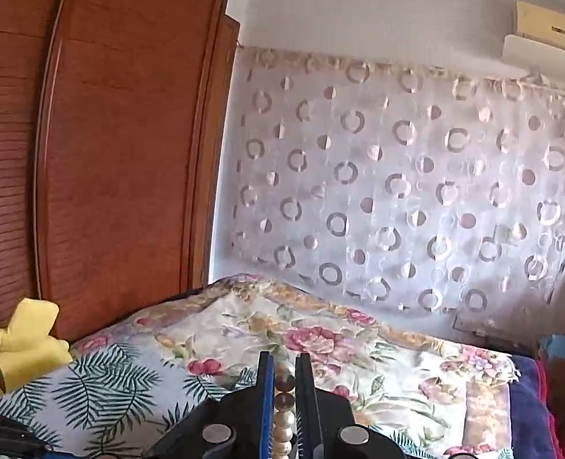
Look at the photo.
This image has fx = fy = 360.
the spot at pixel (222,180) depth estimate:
251 centimetres.
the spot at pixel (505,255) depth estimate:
177 centimetres.
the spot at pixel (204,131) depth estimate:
144 centimetres.
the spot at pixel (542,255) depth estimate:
165 centimetres.
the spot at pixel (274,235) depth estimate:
239 centimetres.
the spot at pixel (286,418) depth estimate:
11 centimetres.
